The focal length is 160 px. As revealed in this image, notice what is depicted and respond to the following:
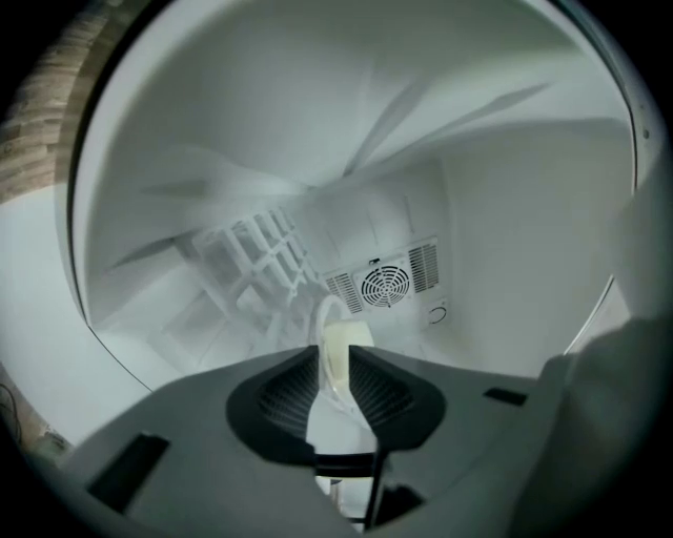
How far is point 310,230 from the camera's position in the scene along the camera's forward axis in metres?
0.219

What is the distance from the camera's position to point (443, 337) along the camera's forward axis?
0.944 feet

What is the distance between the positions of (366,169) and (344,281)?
165mm

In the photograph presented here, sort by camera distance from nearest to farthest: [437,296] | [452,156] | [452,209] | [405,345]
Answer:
[452,156]
[452,209]
[437,296]
[405,345]

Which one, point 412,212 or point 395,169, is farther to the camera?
point 412,212

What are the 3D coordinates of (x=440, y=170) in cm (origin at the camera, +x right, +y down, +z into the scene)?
(14.1, -13.2, 17.2)

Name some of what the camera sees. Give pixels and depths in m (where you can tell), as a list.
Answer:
- wire shelf (259, 263)
- pale cream plate (344, 334)
- round fan grille (384, 283): 0.244 m

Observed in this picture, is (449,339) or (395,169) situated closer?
(395,169)

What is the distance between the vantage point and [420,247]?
8.92 inches

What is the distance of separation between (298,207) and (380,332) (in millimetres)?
281

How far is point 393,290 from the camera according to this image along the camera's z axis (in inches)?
9.95

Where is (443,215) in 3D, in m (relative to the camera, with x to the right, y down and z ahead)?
(0.159, -0.077, 0.202)

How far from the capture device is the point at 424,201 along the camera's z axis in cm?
19.5

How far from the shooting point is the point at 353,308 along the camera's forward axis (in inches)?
11.10

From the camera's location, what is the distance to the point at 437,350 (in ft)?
0.894

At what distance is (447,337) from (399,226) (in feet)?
0.877

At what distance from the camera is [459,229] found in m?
0.194

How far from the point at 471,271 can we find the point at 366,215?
18.1cm
